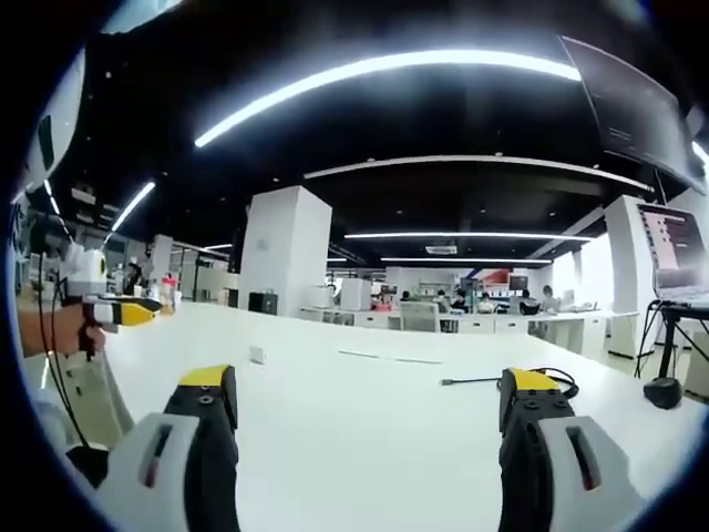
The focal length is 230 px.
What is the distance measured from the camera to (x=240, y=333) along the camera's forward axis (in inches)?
29.49

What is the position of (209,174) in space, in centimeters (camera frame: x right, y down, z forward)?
(-257.2, -156.8, 295.1)

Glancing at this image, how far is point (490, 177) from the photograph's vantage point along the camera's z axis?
2883 mm

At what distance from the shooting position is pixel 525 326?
82.25 inches

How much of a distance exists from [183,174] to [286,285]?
8.928ft

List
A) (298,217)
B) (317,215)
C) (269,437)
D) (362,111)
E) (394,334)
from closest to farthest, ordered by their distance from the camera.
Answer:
(269,437), (394,334), (362,111), (298,217), (317,215)

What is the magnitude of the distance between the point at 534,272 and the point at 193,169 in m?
7.965

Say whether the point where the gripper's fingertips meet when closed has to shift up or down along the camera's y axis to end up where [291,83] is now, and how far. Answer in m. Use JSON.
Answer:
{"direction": "up", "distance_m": 1.642}

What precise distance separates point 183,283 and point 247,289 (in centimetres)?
386.6

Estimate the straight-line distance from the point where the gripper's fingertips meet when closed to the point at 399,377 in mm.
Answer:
364

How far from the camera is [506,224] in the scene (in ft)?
13.957

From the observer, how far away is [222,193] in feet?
11.652

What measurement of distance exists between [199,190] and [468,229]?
18.283ft

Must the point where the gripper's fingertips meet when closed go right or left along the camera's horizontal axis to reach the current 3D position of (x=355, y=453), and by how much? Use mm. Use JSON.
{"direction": "left", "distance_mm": 24}

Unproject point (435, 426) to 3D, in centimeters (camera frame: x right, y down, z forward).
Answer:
(8.6, 19.6, 23.8)

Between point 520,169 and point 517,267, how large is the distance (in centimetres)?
367.4

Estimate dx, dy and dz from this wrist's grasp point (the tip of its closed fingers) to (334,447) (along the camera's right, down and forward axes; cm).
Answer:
(-4.6, 12.8, 6.3)

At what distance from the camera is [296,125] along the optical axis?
221.1cm

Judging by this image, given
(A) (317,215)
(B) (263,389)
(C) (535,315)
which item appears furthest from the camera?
(A) (317,215)

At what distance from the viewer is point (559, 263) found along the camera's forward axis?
15.676 ft

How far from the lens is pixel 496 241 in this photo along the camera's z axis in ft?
16.376

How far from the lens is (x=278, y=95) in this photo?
1538 millimetres

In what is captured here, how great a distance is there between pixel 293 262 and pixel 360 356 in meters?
2.836

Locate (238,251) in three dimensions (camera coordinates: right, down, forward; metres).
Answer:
(-2.235, -0.338, 3.624)

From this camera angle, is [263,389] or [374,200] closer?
[263,389]

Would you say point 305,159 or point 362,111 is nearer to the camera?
point 362,111

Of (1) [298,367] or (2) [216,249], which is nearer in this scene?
(1) [298,367]
